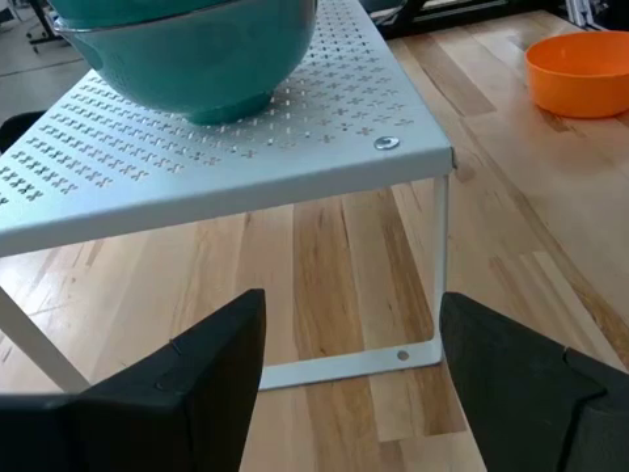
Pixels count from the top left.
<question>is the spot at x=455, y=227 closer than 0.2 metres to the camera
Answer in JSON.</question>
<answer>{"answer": false}</answer>
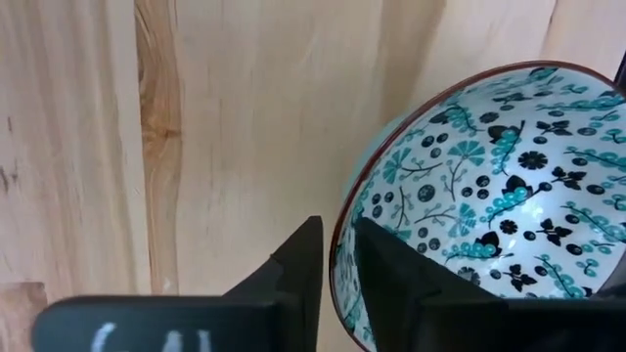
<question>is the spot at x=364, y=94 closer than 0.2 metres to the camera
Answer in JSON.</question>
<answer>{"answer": true}</answer>
